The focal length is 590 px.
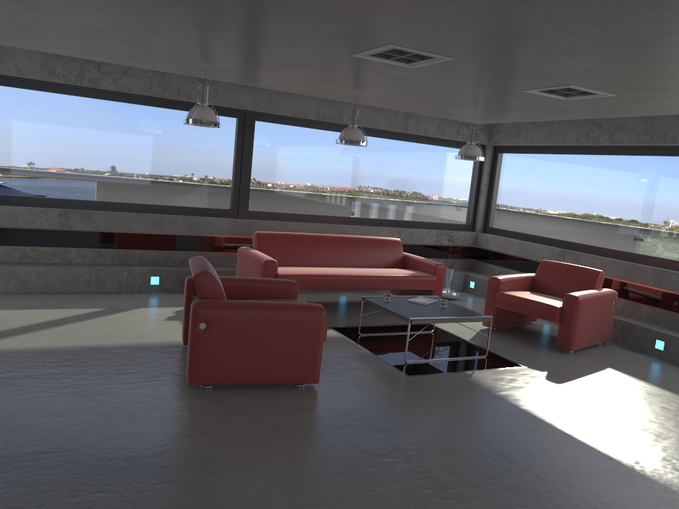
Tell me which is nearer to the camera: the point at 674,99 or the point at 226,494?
the point at 226,494

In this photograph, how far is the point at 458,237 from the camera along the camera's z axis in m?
9.97

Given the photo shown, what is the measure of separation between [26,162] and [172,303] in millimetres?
2430

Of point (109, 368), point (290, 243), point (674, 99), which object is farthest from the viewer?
point (290, 243)

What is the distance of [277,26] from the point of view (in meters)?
3.92

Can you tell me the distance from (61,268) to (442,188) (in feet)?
19.4

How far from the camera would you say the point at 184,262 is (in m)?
7.94

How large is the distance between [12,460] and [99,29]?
125 inches

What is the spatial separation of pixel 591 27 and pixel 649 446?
9.64ft

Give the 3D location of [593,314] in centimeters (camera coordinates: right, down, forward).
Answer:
(288, 68, 666)

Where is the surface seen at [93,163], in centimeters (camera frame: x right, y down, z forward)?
(-308, -114, 737)

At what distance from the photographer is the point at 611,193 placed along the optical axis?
8014 mm

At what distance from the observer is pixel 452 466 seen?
3633 mm

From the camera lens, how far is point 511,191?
31.8ft

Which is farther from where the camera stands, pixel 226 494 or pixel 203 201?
pixel 203 201

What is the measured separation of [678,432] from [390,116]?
19.5ft

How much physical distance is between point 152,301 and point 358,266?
9.03 ft

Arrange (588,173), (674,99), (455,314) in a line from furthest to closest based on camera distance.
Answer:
(588,173) > (455,314) > (674,99)

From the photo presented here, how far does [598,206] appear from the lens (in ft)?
26.9

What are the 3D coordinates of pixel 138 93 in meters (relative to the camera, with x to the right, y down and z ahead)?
(-2.51, -2.01, 7.34)

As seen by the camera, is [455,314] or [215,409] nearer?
[215,409]

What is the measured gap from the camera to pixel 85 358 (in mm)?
4877

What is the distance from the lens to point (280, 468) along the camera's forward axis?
11.2ft
